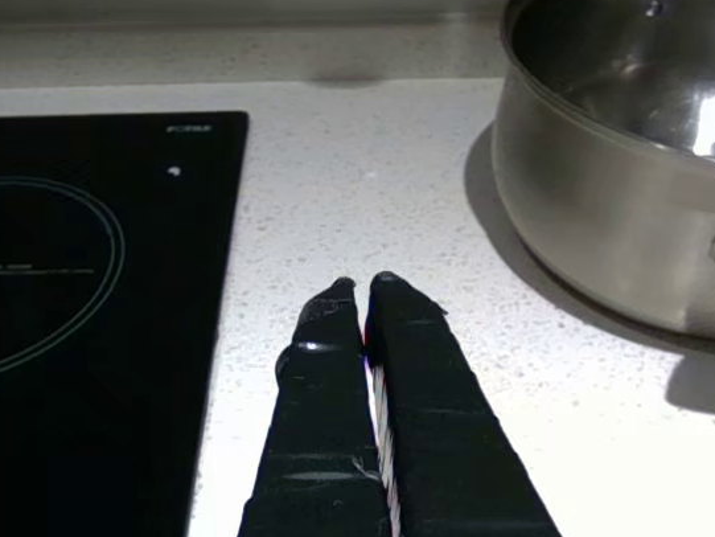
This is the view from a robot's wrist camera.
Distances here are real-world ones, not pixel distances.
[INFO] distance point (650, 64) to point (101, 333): 37 centimeters
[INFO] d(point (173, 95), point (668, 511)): 45 centimeters
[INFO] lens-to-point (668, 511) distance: 36 centimeters
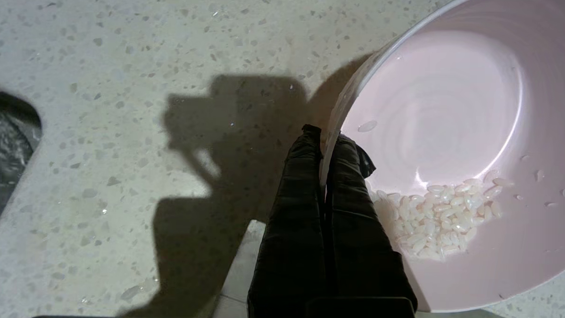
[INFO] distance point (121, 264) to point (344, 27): 17 centimeters
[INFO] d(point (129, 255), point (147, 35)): 11 centimeters
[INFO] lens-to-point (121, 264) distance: 15 centimeters
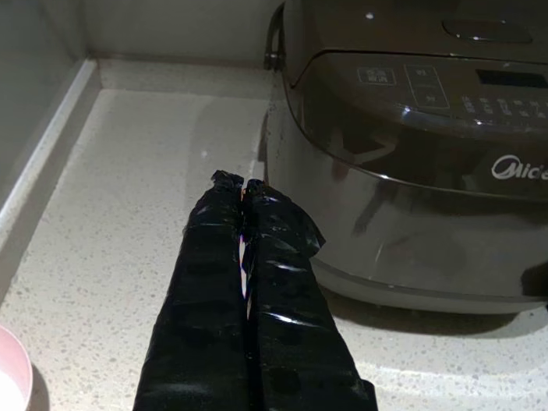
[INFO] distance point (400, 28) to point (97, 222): 30 centimeters
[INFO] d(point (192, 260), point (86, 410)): 28 centimeters
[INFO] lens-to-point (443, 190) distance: 32 centimeters
